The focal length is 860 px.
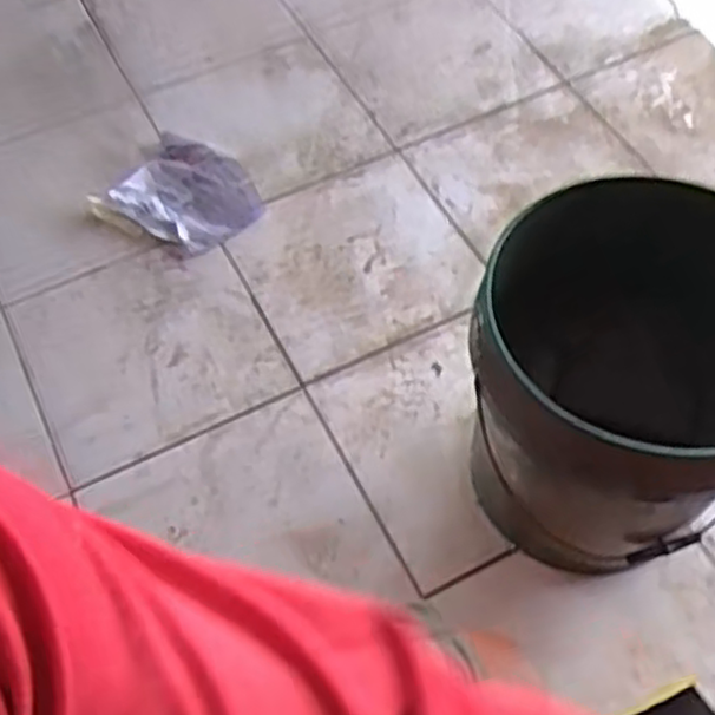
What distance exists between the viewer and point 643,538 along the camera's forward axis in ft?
2.752

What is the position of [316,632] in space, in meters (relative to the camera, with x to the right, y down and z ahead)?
(-0.017, 0.113, 0.348)

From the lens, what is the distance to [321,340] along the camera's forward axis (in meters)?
1.099

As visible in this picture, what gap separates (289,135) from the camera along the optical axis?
1.353 metres

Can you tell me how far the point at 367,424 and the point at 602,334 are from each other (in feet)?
1.027

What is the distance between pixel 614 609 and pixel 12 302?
0.845 m

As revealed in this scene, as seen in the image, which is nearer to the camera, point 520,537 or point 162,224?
point 520,537

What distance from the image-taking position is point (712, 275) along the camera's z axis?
0.813 meters

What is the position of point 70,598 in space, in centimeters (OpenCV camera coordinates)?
(-8.4, 7.1, 24.9)

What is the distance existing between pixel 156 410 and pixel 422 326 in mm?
354

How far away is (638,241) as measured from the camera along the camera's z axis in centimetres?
80.5

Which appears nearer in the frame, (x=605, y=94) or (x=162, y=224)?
(x=162, y=224)

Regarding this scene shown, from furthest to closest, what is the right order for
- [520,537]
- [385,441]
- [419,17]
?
[419,17]
[385,441]
[520,537]

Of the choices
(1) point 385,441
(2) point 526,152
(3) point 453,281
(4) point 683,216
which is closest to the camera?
(4) point 683,216

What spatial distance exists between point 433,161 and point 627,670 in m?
0.752

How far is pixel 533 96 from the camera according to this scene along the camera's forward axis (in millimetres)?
1356

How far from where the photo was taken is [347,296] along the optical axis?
3.711 feet

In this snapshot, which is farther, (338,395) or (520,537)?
(338,395)

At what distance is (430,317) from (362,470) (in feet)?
0.773

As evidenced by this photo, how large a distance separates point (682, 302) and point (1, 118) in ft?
3.502

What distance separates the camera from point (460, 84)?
1392mm

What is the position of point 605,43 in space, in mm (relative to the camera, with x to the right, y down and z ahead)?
(397, -503, 1391)

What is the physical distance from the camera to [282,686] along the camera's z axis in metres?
0.319
